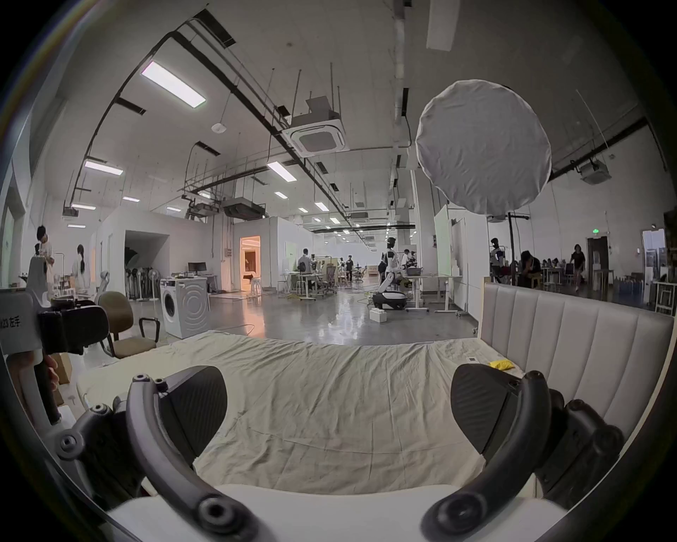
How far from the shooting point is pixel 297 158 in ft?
14.382

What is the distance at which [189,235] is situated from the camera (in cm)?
629.8

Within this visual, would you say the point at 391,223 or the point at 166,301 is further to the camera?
the point at 391,223

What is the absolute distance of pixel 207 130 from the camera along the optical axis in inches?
164.89

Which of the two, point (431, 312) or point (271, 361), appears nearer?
point (271, 361)

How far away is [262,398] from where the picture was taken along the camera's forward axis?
609 mm

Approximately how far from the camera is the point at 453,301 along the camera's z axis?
3906 millimetres

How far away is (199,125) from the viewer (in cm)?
384.2

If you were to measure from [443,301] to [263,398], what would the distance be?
15.873 feet

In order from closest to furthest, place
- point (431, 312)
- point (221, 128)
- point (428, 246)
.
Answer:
point (221, 128), point (431, 312), point (428, 246)

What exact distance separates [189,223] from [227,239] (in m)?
1.788

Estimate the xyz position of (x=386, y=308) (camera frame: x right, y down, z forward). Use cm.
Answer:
(100.4, 79.2, 411.3)

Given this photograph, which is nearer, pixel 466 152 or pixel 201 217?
pixel 466 152

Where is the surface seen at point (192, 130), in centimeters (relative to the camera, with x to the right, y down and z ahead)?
(-443.0, -424.3, 395.7)

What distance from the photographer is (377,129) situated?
5.120 m

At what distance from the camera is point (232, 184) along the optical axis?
7.175 metres

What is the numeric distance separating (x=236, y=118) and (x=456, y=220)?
6255 mm

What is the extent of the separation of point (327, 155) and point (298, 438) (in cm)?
792.3

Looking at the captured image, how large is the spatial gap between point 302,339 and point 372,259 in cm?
566.1

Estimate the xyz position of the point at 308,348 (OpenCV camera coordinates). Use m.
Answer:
(-0.179, 0.460, 1.126)

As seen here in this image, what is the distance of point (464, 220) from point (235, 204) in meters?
7.011

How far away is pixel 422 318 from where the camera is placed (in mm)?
3284

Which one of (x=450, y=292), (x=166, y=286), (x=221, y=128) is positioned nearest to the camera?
(x=166, y=286)
